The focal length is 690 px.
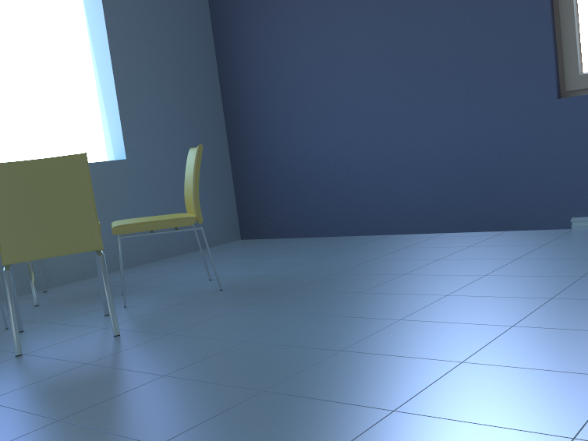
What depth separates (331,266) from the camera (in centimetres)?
357

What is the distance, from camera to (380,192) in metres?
4.54

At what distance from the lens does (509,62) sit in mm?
3888

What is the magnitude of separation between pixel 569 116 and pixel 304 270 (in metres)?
1.65

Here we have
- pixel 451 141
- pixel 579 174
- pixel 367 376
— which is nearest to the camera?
pixel 367 376

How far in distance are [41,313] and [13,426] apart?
5.34 feet

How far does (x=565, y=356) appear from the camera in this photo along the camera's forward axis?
1.75 metres

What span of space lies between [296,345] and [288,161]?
115 inches

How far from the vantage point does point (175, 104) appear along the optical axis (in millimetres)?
4919

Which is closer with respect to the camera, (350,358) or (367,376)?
(367,376)

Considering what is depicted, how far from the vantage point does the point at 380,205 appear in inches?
179

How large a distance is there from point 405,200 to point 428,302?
77.7 inches

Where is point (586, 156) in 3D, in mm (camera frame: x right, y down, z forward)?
(1563, -339, 3709)

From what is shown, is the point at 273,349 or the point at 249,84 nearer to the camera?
the point at 273,349

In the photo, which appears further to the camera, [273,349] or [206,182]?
[206,182]

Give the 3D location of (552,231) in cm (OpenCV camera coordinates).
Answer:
(143, 6, 383)

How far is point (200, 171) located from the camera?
508cm

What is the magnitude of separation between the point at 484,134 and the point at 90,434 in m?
3.06

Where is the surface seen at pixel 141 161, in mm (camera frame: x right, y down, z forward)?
(-1028, -396, 4665)

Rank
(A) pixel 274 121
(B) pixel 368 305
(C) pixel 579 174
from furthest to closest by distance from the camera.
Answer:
1. (A) pixel 274 121
2. (C) pixel 579 174
3. (B) pixel 368 305

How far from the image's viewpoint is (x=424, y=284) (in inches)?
112

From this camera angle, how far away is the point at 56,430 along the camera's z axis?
1.68 metres

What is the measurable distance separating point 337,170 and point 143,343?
255cm
